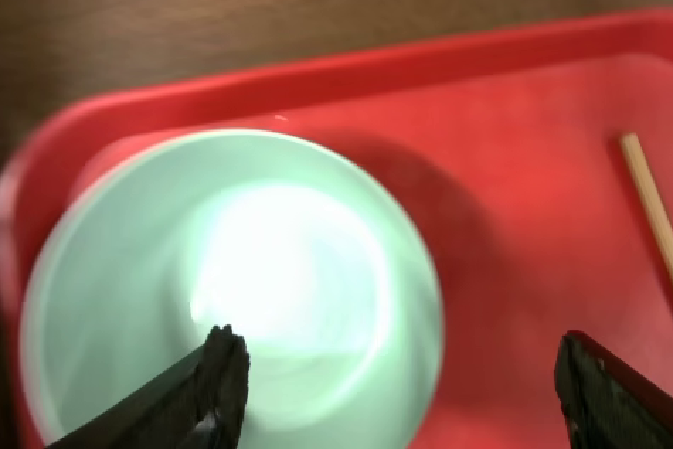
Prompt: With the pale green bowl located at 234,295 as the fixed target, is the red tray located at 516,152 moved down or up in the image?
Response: down

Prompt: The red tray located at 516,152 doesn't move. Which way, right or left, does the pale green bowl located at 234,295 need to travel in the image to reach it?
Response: right

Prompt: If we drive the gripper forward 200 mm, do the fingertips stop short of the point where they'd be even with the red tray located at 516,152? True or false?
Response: false

